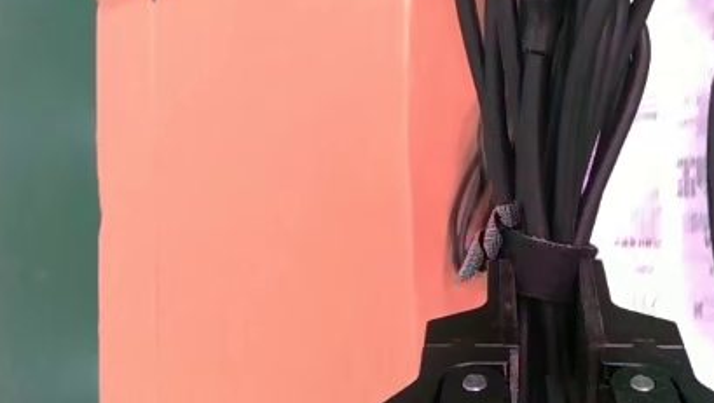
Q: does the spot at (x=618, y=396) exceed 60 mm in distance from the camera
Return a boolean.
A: True
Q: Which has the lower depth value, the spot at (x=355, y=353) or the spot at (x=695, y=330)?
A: The spot at (x=695, y=330)
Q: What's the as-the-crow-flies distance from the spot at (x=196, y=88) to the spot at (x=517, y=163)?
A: 302 mm
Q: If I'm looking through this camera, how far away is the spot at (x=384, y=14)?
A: 330 mm
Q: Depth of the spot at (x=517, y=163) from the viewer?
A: 151 mm
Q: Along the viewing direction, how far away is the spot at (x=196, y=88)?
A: 426 mm
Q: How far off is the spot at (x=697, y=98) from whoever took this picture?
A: 256 mm
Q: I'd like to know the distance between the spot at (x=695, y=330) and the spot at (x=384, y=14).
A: 181 mm
